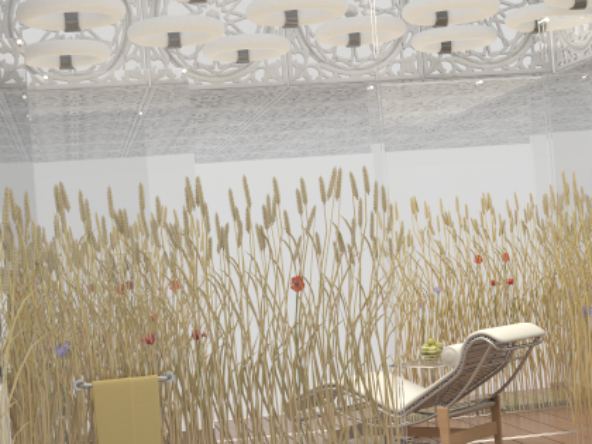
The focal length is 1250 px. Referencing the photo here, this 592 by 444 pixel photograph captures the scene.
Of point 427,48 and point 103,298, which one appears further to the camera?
point 427,48

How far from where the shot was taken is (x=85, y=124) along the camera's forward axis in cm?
550

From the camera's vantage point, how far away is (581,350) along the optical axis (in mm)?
7179

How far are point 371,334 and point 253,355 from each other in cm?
55

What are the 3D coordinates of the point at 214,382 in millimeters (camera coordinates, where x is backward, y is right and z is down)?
(-5555, -361, 717)

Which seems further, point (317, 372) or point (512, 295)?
point (512, 295)

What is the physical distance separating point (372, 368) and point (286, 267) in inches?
24.0

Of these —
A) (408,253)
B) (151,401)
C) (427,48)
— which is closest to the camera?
(151,401)

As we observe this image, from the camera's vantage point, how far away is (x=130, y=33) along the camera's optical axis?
219 inches

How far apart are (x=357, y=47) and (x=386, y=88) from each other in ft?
12.9

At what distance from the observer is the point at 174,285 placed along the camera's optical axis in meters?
5.54

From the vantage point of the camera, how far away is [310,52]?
224 inches

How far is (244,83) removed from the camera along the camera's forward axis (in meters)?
5.64

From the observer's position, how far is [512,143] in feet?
32.1

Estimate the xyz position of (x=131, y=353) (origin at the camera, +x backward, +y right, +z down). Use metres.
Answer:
(-5.50, -0.72, 0.58)

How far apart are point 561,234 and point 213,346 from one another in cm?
254

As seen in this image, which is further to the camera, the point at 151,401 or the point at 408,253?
the point at 408,253

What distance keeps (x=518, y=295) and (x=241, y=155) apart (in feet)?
15.3

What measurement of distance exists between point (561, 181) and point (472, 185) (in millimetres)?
2518

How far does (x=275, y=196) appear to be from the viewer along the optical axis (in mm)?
5639

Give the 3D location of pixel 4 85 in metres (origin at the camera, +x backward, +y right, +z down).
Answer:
(-5.45, -1.26, -0.59)

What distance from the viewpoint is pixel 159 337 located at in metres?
5.52

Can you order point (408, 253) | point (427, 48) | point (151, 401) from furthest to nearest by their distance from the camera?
point (427, 48), point (408, 253), point (151, 401)
